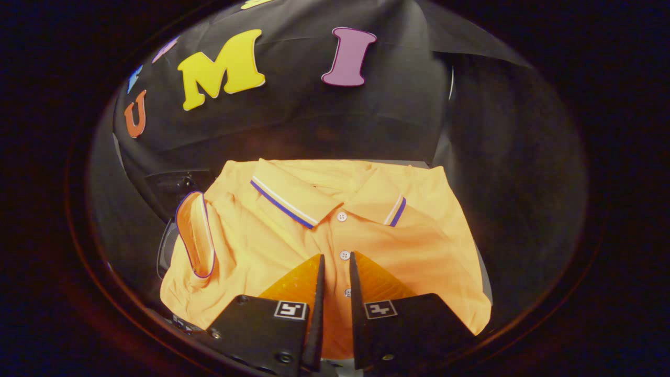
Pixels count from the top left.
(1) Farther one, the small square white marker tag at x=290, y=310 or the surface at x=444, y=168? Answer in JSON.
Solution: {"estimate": "surface at x=444, y=168"}
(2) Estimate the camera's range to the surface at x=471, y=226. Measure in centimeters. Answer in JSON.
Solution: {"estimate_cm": 42.4}
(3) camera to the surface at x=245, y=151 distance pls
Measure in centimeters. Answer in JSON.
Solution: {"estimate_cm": 59.6}
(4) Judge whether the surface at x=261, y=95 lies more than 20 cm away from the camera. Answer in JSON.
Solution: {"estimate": true}
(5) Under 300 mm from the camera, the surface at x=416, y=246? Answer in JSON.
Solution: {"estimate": true}
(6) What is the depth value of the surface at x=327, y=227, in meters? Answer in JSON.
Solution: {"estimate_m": 0.165}
